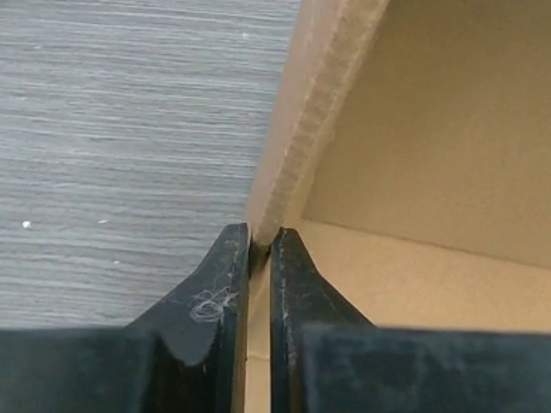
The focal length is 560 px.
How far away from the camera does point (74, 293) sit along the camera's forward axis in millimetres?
252

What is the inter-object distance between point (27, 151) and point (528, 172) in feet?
0.764

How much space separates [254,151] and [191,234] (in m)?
0.055

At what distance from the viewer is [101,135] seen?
284 millimetres

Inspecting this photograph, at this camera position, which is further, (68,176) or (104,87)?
(104,87)

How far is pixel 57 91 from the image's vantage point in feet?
0.961

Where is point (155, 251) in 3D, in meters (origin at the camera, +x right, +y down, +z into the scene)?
(-0.056, 0.021, 0.262)

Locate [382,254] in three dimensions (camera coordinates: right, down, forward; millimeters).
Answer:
(48, 21, 252)

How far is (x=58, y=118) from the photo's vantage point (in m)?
0.287

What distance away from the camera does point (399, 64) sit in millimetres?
187

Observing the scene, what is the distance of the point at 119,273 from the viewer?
10.11 inches

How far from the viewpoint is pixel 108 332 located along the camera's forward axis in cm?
3.5

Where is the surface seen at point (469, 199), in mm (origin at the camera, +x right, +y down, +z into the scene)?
(79, -3, 229)

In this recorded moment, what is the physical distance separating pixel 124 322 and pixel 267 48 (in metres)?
0.166

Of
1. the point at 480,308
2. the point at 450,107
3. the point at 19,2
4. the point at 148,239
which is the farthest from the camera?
the point at 19,2

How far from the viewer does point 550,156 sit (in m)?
0.206

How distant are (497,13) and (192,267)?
0.166 m

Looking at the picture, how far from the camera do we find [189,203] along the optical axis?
0.892 ft

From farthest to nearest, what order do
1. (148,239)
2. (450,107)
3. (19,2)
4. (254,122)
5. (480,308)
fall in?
1. (19,2)
2. (254,122)
3. (148,239)
4. (480,308)
5. (450,107)

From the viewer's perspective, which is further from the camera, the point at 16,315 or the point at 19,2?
the point at 19,2

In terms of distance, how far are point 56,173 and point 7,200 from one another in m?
0.026

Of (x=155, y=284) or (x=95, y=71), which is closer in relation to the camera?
(x=155, y=284)

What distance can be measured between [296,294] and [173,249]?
171 mm
